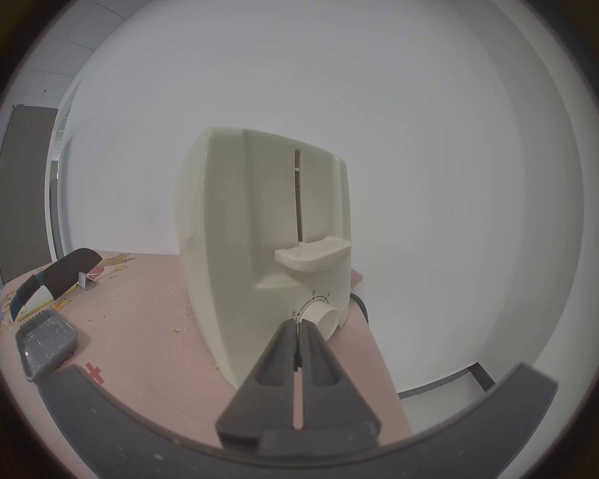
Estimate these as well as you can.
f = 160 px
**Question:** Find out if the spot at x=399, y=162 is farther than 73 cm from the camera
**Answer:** No

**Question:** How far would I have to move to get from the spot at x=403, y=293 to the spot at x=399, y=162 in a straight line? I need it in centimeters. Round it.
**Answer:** Approximately 32 cm

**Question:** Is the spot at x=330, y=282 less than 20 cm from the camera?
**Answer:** Yes

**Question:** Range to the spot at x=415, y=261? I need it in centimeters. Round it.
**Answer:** Approximately 35 cm

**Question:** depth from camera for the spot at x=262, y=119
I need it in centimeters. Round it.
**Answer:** Approximately 32 cm

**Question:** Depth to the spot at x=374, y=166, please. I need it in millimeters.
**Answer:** Approximately 315 mm

